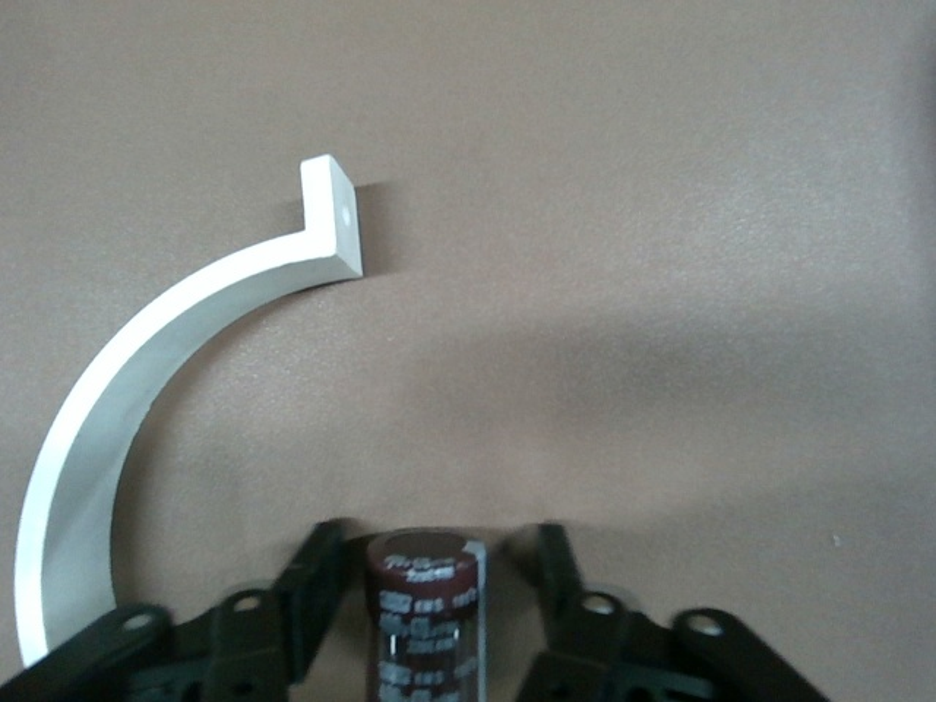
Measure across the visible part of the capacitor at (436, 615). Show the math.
True size: about 2.8 cm
Opposite edges: (370, 615), (484, 615)
Apparent size = 484 - 370 = 114 px
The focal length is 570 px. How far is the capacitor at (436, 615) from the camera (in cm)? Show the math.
Depth = focal length * true size / apparent size = 570 * 2.8 / 114 = 14.0 cm
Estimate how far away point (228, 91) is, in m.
0.157
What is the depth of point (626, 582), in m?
0.156
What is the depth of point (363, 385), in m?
0.156
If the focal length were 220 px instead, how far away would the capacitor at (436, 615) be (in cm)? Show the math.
Depth = focal length * true size / apparent size = 220 * 2.8 / 114 = 5.4 cm
